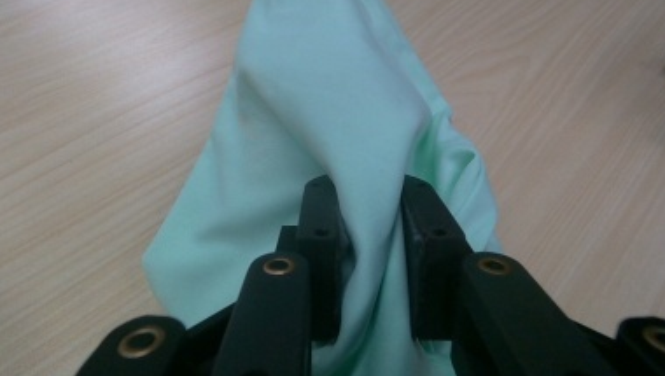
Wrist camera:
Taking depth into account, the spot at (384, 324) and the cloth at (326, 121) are 5.6 centimetres apart.
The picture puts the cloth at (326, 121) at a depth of 10.9 centimetres.
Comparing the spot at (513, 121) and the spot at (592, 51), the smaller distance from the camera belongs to the spot at (513, 121).
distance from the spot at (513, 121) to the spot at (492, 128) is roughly 1.7 centimetres
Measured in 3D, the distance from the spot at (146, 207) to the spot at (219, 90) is 8.8 centimetres.
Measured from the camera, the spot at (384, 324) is 8.6 centimetres away.
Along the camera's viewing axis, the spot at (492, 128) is 23.4 centimetres out.
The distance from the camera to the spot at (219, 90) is 23.3 centimetres.
